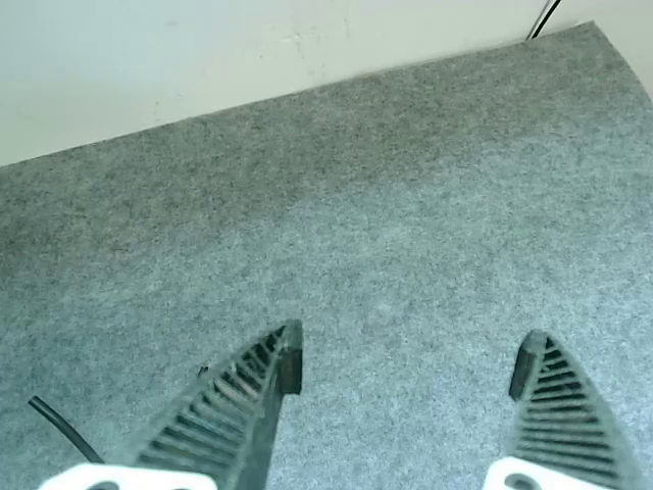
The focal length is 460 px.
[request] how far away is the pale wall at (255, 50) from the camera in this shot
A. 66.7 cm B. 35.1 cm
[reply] B
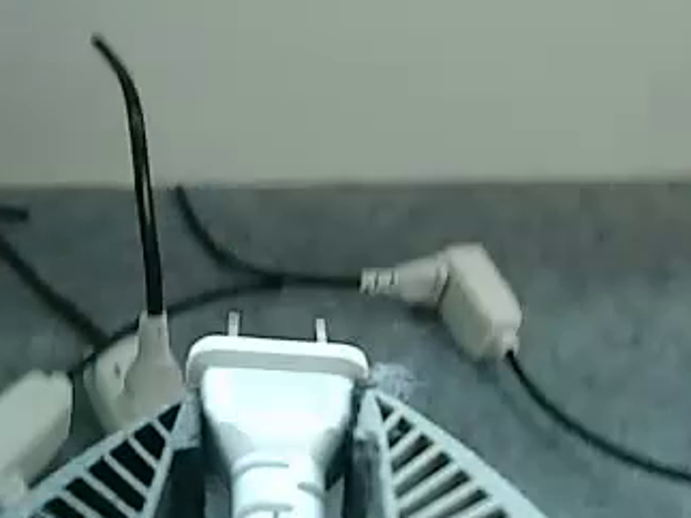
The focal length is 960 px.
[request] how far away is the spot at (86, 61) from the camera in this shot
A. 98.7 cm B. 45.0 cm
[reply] B
